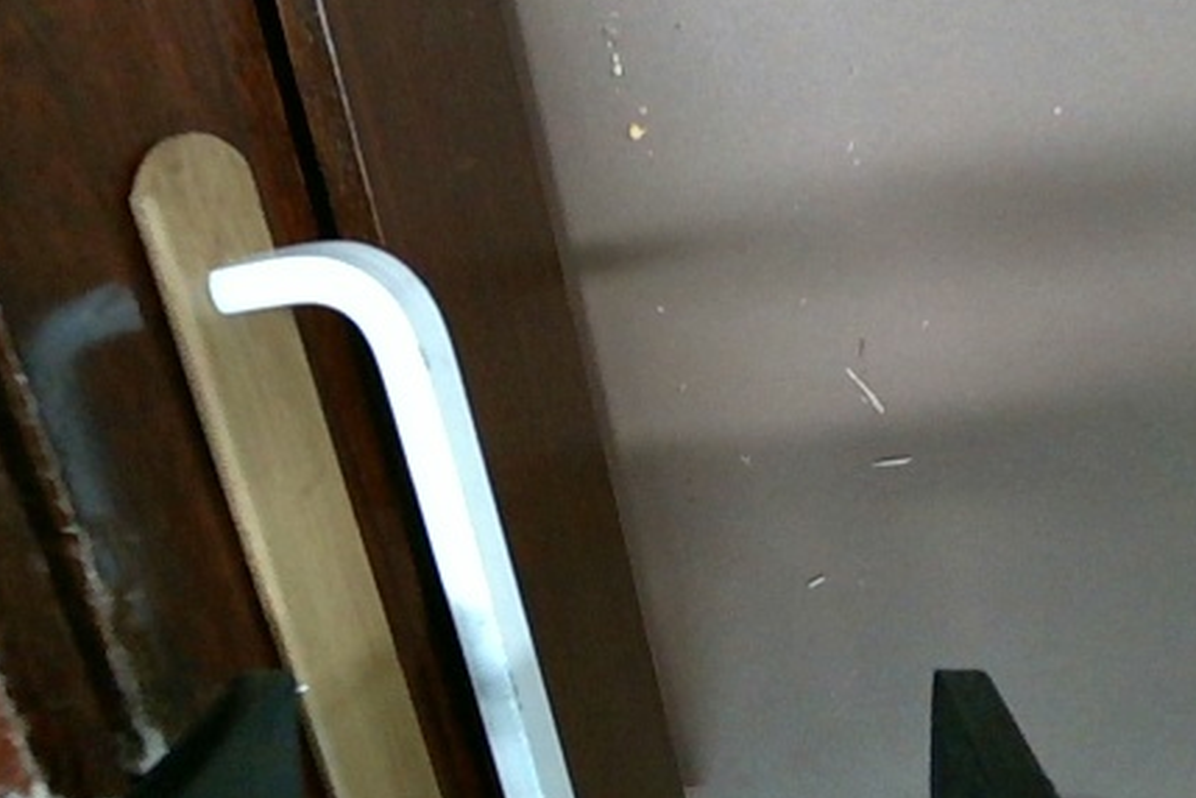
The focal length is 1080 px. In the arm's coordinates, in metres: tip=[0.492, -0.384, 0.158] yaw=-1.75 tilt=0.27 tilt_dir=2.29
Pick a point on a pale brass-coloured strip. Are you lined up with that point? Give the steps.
Pale brass-coloured strip: pixel (299, 500)
Where the gripper would land: (742, 336)
Offset right in the image ≈ -0.057 m
Offset up in the image ≈ 0.021 m (measured parallel to the ground, though from here the point appears below the landing spot)
Image right, in the arm's axes = (cos(yaw), sin(yaw)) = (cos(-1.75), sin(-1.75)) = (-0.178, -0.984)
Image up, in the arm's axes = (-sin(yaw), cos(yaw)) = (0.984, -0.178)
Move = offset right × image right + offset up × image up = -0.057 × (-0.178, -0.984) + 0.021 × (0.984, -0.178) = (0.031, 0.052) m
New position = tip + move = (0.492, -0.384) + (0.031, 0.052) = (0.523, -0.332) m
Distance to move = √(0.031² + 0.052²) = 0.061 m
Lined up (within 0.02 m)? 0.061 ≥ 0.02, so no
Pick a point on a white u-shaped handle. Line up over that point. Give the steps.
White u-shaped handle: pixel (453, 528)
Where the gripper would land: (742, 336)
Offset right in the image ≈ -0.028 m
Offset up in the image ≈ 0.021 m (measured parallel to the ground, though from here the point appears below the landing spot)
Image right, in the arm's axes = (cos(yaw), sin(yaw)) = (cos(-1.75), sin(-1.75)) = (-0.178, -0.984)
Image up, in the arm's axes = (-sin(yaw), cos(yaw)) = (0.984, -0.178)
Move = offset right × image right + offset up × image up = -0.028 × (-0.178, -0.984) + 0.021 × (0.984, -0.178) = (0.026, 0.024) m
New position = tip + move = (0.492, -0.384) + (0.026, 0.024) = (0.518, -0.360) m
Distance to move = √(0.026² + 0.024²) = 0.035 m
Lined up already (within 0.02 m)? 0.035 ≥ 0.02, so no
